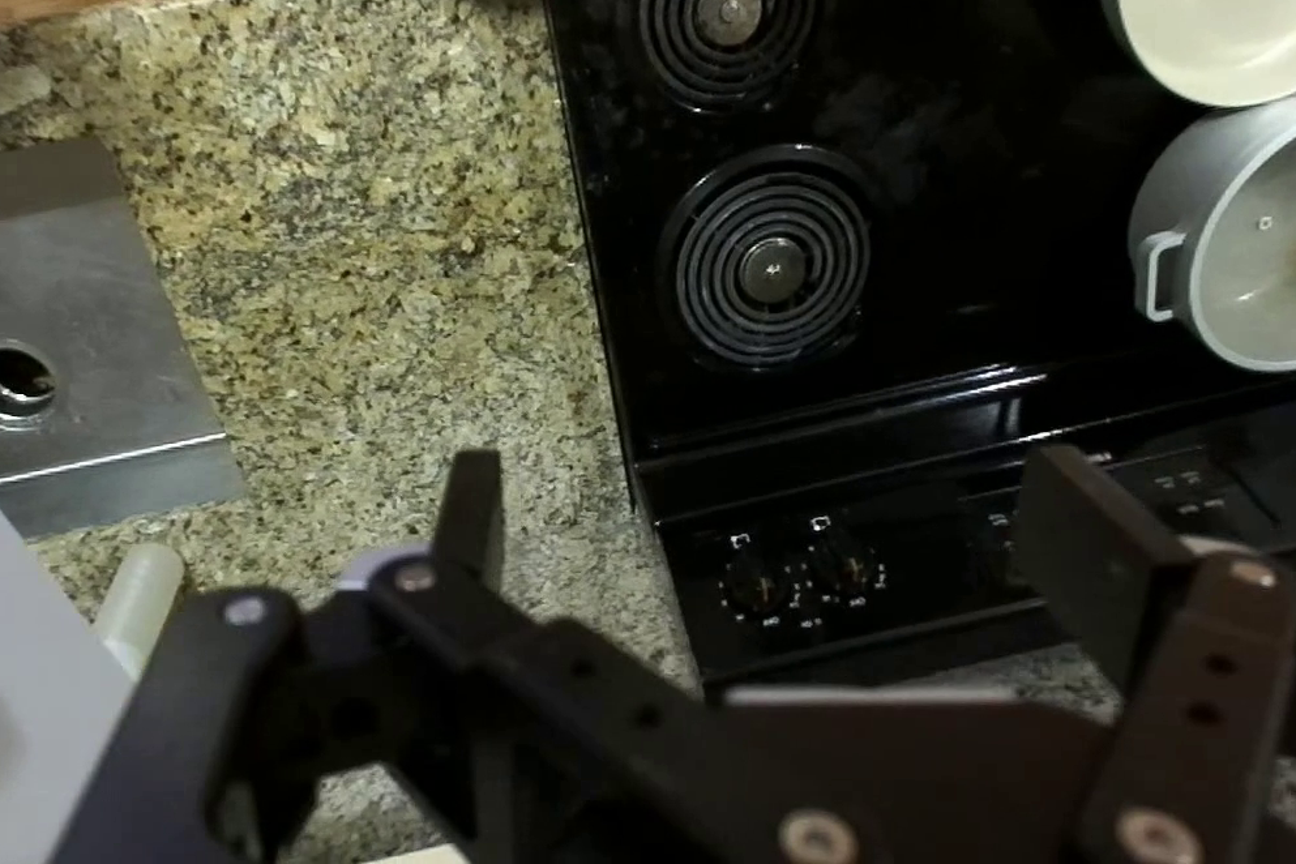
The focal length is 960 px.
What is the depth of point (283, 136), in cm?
84.6
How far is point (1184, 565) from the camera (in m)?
0.12
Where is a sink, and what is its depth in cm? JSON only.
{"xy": [71, 289], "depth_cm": 104.5}
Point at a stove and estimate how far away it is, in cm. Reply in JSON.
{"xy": [854, 315], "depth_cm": 94.4}
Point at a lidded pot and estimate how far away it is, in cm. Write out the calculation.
Location: (1286, 236)
Opposite edges: (1271, 103), (1271, 372)
Size in the image = 372 - 103 = 269 px
Real size ~ 24.0 cm
Depth = focal length * real size / size in the image = 960 * 24.0 / 269 = 85.7 cm
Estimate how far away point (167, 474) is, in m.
1.08
